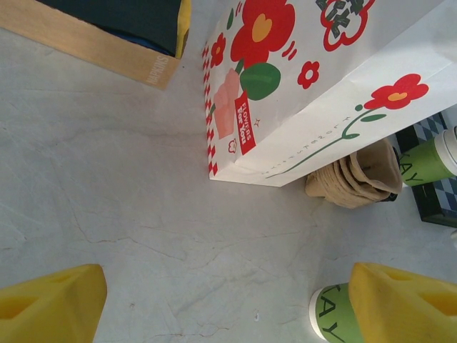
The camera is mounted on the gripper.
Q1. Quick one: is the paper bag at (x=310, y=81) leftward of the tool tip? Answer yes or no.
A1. No

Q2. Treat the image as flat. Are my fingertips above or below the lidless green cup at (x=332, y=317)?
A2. Above

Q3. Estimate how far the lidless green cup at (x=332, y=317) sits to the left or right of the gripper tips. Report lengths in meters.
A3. Right 0.118 meters

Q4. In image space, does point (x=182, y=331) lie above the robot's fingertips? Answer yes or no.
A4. No

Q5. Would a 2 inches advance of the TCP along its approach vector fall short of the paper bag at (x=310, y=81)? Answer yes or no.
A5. Yes

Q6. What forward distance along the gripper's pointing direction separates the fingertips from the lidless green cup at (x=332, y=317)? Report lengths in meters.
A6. 0.136 meters

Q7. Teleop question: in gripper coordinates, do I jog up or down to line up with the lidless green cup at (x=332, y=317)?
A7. Down

